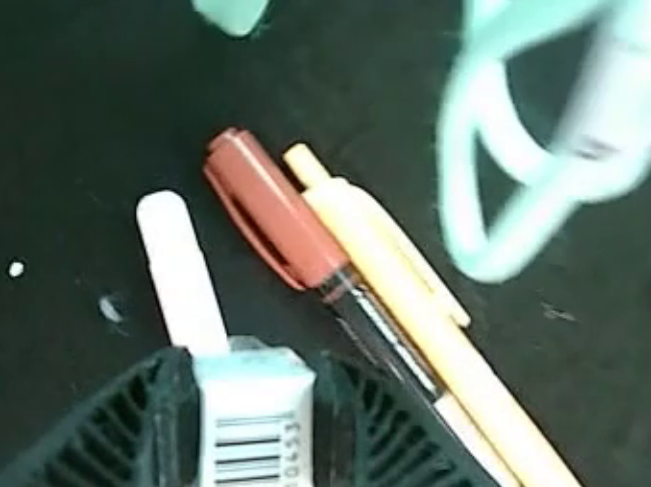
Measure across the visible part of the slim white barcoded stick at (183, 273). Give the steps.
Real size: about 1.4 cm
Endpoints: (152, 283), (207, 267)
Size in pixels = sqrt((207 - 152)^2 + (283 - 267)^2) = 57 px
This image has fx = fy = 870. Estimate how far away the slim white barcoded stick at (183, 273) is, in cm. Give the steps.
Distance = focal length * real size / size in pixels = 870 * 1.4 / 57 = 21.4 cm
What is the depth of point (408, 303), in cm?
21.3
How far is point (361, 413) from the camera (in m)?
0.119
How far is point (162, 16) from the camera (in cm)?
23.9
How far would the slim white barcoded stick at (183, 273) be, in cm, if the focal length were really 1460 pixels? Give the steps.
Distance = focal length * real size / size in pixels = 1460 * 1.4 / 57 = 35.9 cm
